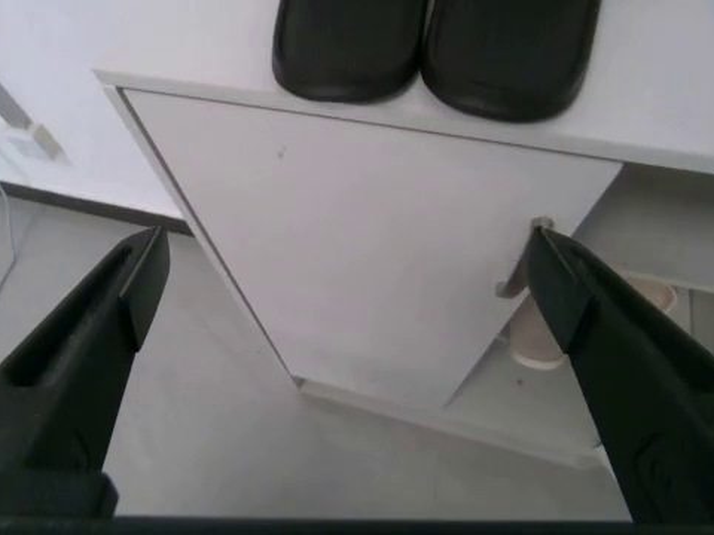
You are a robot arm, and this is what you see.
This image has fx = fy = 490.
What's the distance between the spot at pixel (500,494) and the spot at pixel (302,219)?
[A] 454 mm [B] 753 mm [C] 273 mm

B

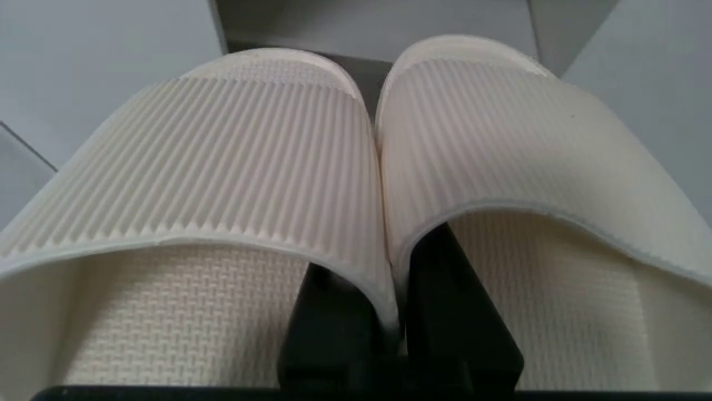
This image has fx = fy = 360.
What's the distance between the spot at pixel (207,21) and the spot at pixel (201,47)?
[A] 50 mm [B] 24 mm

B

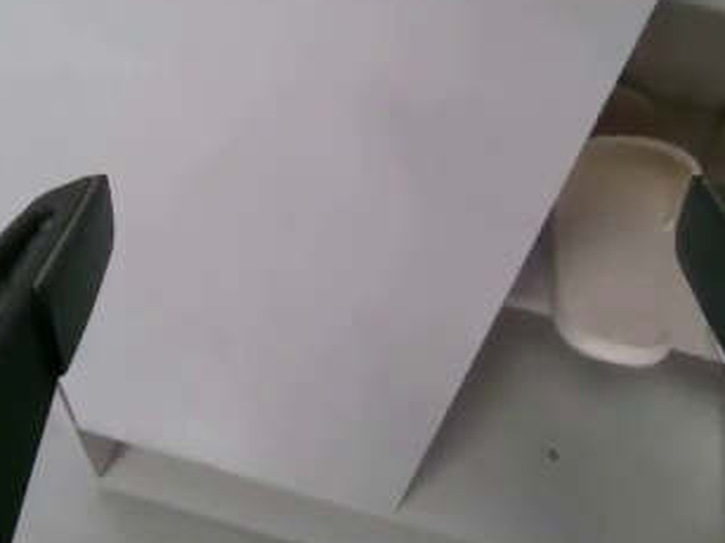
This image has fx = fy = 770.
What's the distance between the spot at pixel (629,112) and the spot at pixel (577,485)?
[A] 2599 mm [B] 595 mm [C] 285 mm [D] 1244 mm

C

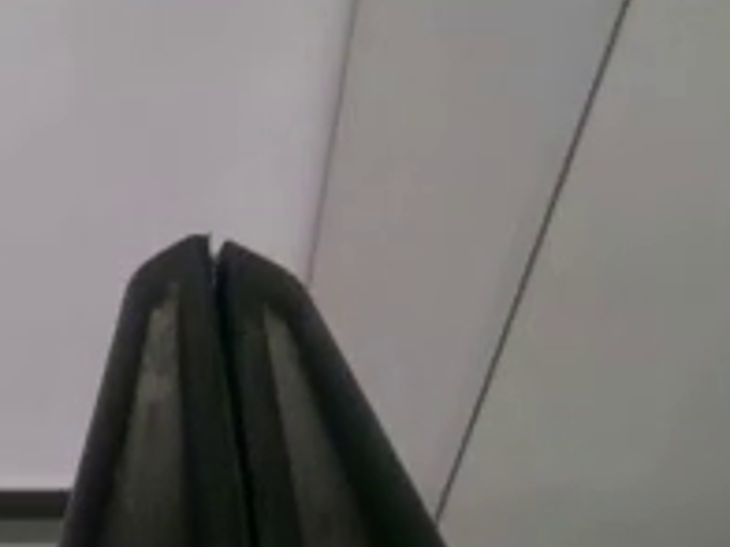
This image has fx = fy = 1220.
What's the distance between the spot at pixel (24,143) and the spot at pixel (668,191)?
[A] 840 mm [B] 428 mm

B

